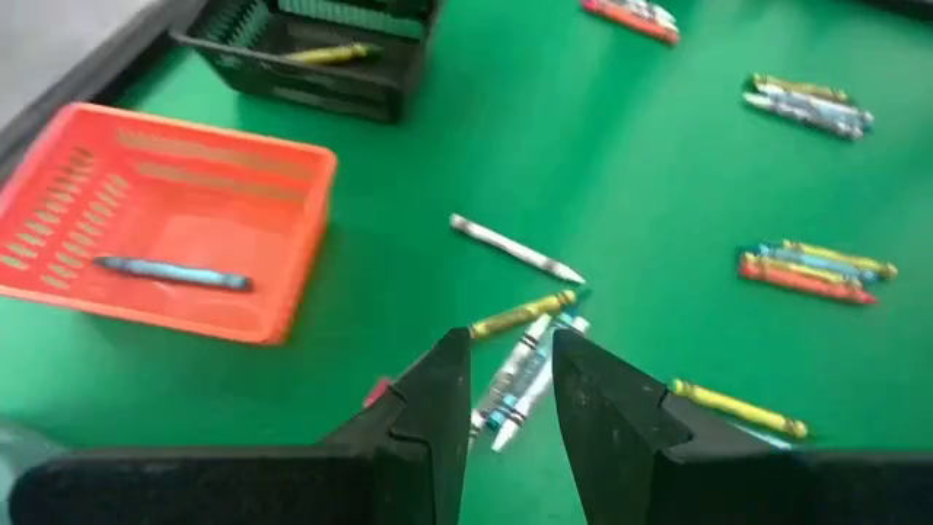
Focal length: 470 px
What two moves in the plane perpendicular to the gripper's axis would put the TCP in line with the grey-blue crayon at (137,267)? left 206 millimetres, down 39 millimetres
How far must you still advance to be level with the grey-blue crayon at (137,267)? about 161 millimetres
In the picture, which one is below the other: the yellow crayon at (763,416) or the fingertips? the yellow crayon at (763,416)
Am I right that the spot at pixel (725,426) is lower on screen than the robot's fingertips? yes
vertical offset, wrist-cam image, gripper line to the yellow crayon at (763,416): down 118 millimetres
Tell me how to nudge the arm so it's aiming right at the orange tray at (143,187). left 221 millimetres, up 1 millimetre
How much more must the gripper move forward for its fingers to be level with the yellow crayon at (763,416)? about 128 millimetres
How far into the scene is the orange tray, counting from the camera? about 300 millimetres
